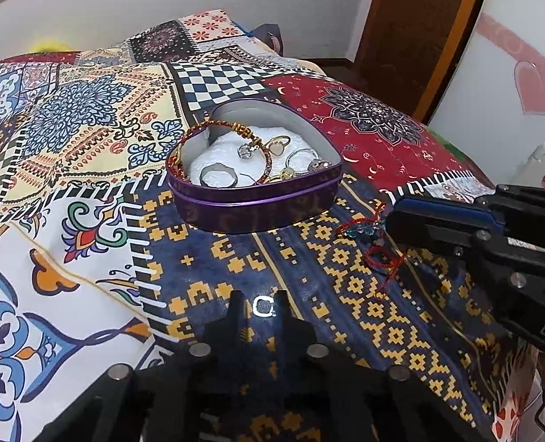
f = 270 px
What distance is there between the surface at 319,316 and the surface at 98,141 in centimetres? 20.3
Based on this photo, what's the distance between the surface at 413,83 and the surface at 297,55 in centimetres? 82.6
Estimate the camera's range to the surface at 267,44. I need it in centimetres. 115.1
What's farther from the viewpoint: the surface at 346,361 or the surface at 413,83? surface at 413,83
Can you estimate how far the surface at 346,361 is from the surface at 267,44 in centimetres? 143.9
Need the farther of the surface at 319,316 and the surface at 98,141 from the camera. surface at 98,141
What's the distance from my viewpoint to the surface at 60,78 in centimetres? 31.3
